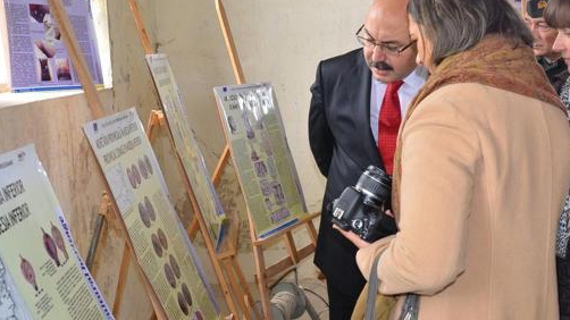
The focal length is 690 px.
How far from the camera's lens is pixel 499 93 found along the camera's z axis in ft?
3.92

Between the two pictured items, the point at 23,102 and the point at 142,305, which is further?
the point at 142,305

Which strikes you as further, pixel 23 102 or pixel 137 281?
pixel 137 281

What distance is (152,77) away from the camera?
236 centimetres

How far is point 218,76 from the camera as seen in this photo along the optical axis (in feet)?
13.9

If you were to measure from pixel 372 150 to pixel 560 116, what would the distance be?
0.89m

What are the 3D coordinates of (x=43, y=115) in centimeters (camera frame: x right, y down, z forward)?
(-80, -15, 237)

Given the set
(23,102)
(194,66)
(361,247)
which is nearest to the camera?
(361,247)

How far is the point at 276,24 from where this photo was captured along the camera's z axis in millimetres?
4227

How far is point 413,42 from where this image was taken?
2.05 metres

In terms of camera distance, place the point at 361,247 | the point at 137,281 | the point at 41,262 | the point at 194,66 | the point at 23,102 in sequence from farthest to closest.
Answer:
the point at 194,66, the point at 137,281, the point at 23,102, the point at 361,247, the point at 41,262

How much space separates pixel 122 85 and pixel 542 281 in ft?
8.22

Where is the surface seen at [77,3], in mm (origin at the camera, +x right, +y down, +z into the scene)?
(-836, -630, 2874)

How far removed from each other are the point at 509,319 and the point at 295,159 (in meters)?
3.17

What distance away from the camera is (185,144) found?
8.05 feet

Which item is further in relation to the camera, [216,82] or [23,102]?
[216,82]

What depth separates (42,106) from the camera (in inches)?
92.7

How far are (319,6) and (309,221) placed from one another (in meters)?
1.71

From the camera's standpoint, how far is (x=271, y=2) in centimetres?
420

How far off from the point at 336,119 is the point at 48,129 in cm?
98

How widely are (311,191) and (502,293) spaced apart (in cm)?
323

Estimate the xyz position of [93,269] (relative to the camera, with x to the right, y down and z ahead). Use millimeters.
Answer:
(-554, 319, 2039)

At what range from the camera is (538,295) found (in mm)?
1307
